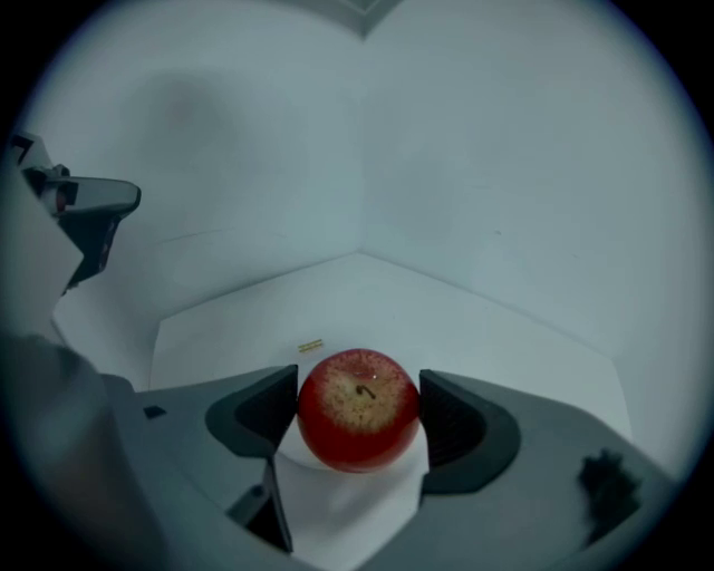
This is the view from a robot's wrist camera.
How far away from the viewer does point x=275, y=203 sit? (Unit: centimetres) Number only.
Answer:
36.8
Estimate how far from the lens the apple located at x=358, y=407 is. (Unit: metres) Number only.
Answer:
0.065
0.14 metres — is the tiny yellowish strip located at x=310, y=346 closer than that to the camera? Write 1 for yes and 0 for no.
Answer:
0
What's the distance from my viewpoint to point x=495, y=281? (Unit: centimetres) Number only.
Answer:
31.9
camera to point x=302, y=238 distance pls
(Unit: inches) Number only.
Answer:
17.9
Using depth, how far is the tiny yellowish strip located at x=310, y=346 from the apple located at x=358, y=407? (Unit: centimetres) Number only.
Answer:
16.8
